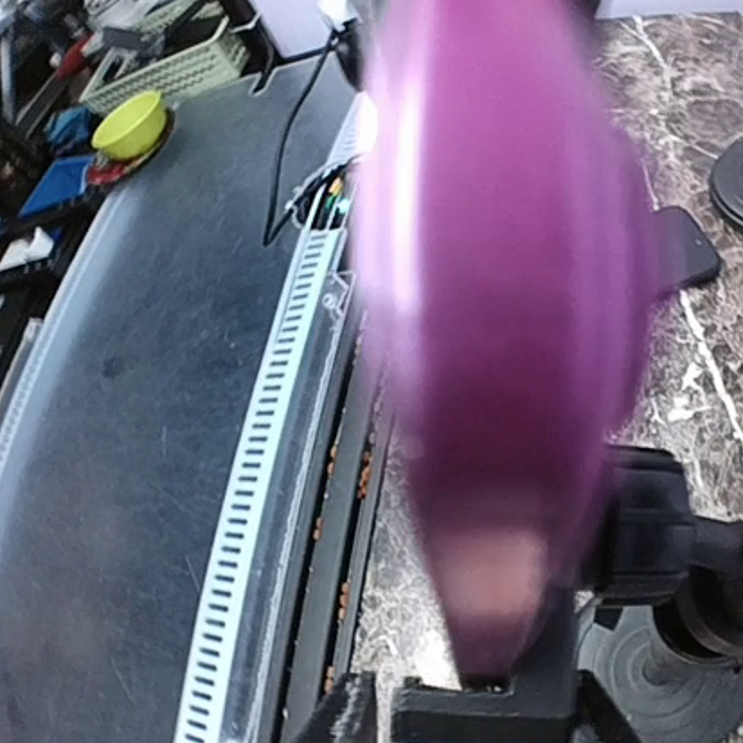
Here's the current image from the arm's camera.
How close are the fingertips to the phone near (689, 263), distance-wise, in cm?
Answer: 38.3
